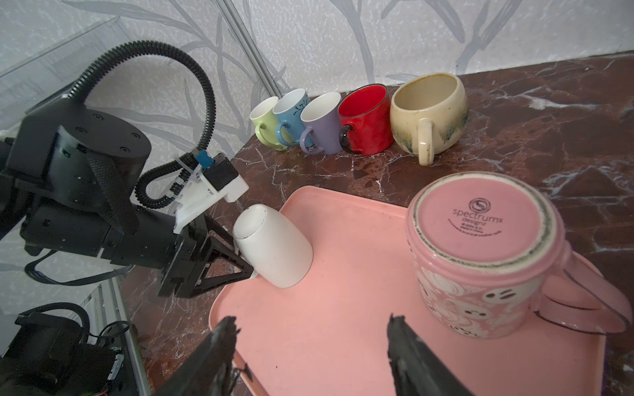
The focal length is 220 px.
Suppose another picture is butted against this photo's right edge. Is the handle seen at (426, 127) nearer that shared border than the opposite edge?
yes
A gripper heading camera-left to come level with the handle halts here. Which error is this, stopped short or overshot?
overshot
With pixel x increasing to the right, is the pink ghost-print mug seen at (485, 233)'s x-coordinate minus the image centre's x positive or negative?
positive
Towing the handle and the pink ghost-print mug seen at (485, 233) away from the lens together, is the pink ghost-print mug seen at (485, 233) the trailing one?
yes
